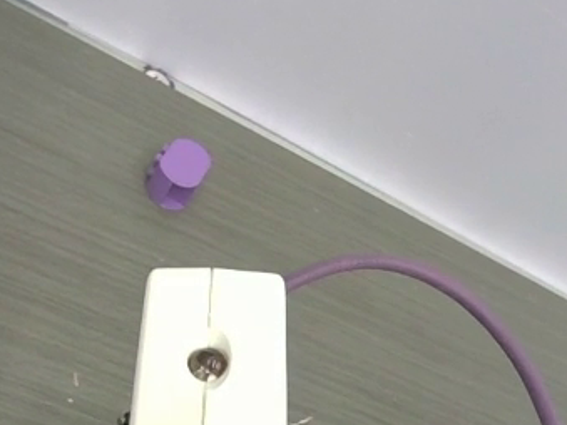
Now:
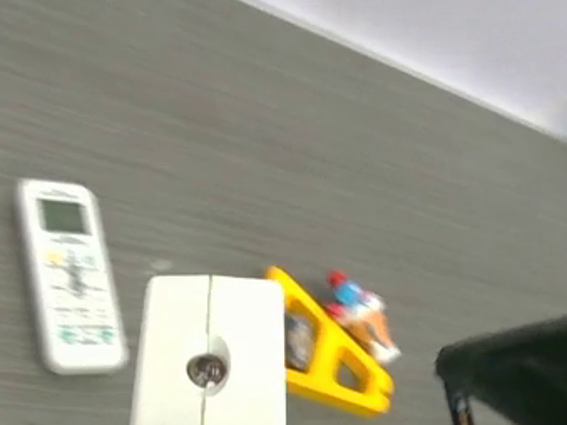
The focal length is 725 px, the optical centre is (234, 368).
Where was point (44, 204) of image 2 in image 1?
hidden
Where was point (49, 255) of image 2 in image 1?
hidden
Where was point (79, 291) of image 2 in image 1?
out of view
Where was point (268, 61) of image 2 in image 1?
[419, 262]
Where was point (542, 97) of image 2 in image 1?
out of view
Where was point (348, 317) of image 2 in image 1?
out of view
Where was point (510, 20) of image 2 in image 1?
out of view
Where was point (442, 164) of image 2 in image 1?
out of view
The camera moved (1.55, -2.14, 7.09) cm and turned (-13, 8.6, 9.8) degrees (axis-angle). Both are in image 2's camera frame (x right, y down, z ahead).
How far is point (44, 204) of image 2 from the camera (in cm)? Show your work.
Same point in image 1: hidden, so can't triangulate
Estimated depth ≈ 45.8 cm
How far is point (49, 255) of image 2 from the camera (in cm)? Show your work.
Same point in image 1: hidden, so can't triangulate
Estimated depth ≈ 44.5 cm
